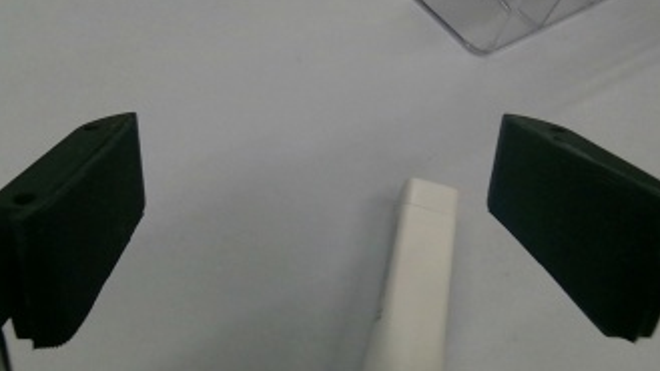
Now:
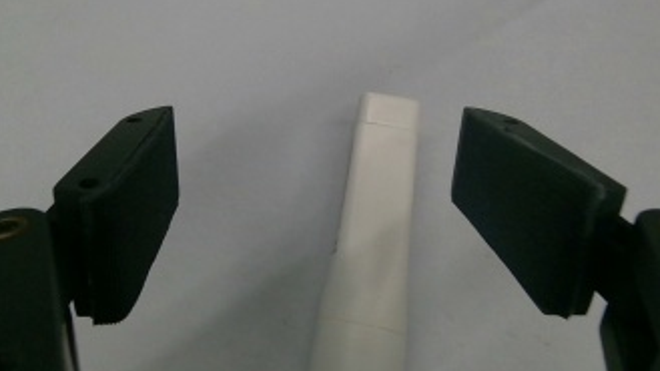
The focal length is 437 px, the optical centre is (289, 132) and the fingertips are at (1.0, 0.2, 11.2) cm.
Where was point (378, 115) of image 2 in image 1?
[421, 198]
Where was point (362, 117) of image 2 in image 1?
[406, 198]
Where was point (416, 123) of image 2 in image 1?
[455, 208]
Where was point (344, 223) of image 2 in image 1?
[388, 290]
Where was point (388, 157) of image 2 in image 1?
[430, 237]
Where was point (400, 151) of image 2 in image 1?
[440, 230]
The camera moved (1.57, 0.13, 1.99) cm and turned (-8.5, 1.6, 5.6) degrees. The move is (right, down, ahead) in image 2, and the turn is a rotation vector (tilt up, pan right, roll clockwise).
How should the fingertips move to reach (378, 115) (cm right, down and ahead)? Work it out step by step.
In image 1: (421, 198)
Lens distortion: small
Without the rotation = (421, 198) rotated by (8.5, -1.6, -5.6) degrees = (409, 120)
Disparity in x = 409 − 378 = 31 px
Pixels from centre = 409 − 289 = 120 px
Depth = (focal length × move right − pixels from centre × move ahead) ÷ disparity = (437 × 1.57 − 120 × 1.99) ÷ 31 = (686.09 − 238.8) ÷ 31 = 447.29 ÷ 31 = 14.4 cm
Right of the camera = (x − centre x) × depth ÷ focal length = (378 − 289) × 14.4 ÷ 437 = 2.9 cm
Down from the camera = (y − centre y) × depth ÷ focal length = (115 − 132) × 14.4 ÷ 437 = -0.6 cm
Offset = (right, down, depth) − fingertips = (2.9, -0.6, 14.4) − (1.0, 0.2, 11.2) = (1.9, -0.8, 3.2) cm
If I closed now, would that point be between the fingertips? no
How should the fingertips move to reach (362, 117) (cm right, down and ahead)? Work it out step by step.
In image 1: (406, 198)
Lens distortion: small
Without the rotation = (406, 198) rotated by (8.5, -1.6, -5.6) degrees = (395, 122)
Disparity in x = 395 − 362 = 33 px
Pixels from centre = 395 − 289 = 106 px
Depth = (focal length × move right − pixels from centre × move ahead) ÷ disparity = (437 × 1.57 − 106 × 1.99) ÷ 33 = (686.09 − 210.94) ÷ 33 = 475.15 ÷ 33 = 14.4 cm
Right of the camera = (x − centre x) × depth ÷ focal length = (362 − 289) × 14.4 ÷ 437 = 2.4 cm
Down from the camera = (y − centre y) × depth ÷ focal length = (117 − 132) × 14.4 ÷ 437 = -0.5 cm
Offset = (right, down, depth) − fingertips = (2.4, -0.5, 14.4) − (1.0, 0.2, 11.2) = (1.4, -0.7, 3.2) cm
If I closed now, would that point be between the fingertips? no
